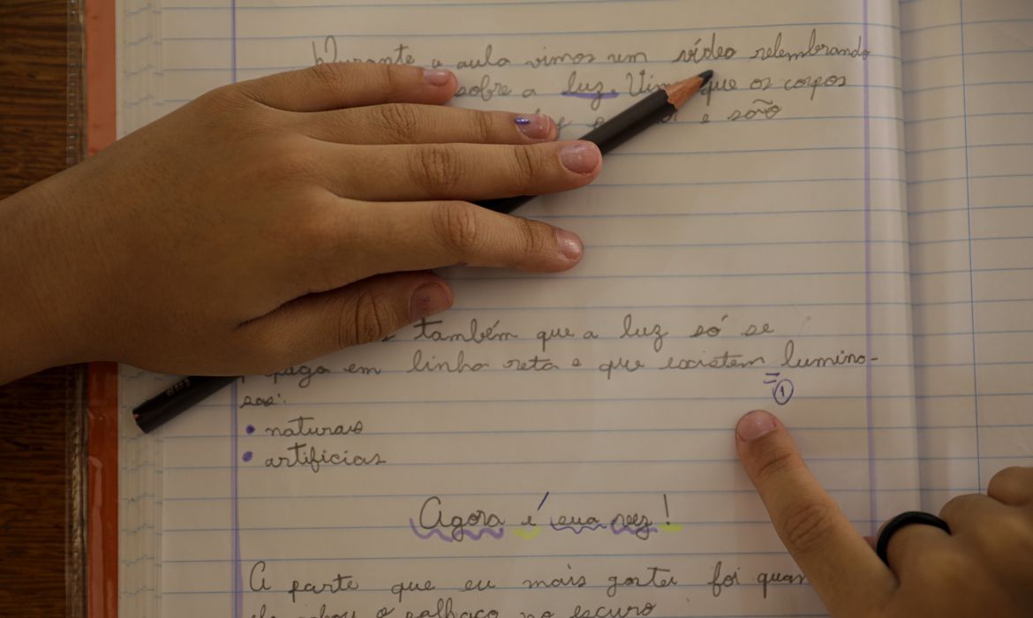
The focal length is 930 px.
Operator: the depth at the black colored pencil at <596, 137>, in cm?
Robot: 24 centimeters.
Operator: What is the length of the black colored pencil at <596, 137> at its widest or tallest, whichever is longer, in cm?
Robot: 17 centimeters.
